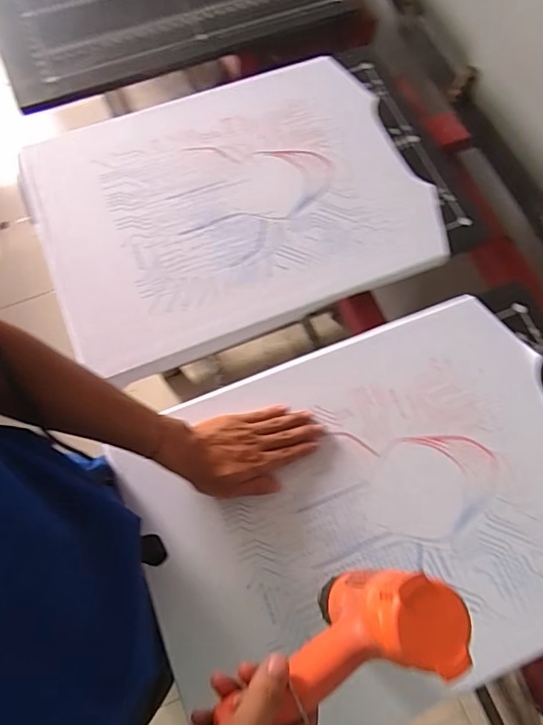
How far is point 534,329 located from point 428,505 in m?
0.285

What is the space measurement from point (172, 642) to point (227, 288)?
1.419ft

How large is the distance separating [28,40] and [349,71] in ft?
1.822

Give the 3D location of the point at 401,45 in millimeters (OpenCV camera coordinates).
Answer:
(239, -588, 925)

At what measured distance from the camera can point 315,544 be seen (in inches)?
22.61

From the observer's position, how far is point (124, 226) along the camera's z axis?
0.715 meters

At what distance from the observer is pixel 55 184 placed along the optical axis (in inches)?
29.05

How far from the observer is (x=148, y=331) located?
2.131ft

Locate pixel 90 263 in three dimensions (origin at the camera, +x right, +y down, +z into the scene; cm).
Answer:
(-25.6, -13.9, 69.4)

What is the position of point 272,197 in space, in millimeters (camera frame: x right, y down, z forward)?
(0, -245, 738)

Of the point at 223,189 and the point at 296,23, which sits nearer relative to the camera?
the point at 223,189

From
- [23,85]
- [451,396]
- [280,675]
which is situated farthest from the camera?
[23,85]

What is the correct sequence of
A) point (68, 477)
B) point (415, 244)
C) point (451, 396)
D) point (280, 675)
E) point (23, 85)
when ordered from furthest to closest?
1. point (23, 85)
2. point (415, 244)
3. point (451, 396)
4. point (68, 477)
5. point (280, 675)

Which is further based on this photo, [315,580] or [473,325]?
[473,325]

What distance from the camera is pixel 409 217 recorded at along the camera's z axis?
72.7 centimetres

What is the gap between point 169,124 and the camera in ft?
2.583

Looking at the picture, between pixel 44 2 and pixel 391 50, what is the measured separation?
0.649 metres

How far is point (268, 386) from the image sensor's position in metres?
0.635

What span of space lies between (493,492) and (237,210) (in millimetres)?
510

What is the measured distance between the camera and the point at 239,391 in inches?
24.99

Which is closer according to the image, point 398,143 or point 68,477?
point 68,477

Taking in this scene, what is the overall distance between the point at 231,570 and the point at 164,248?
436 mm

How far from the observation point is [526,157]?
82.2cm
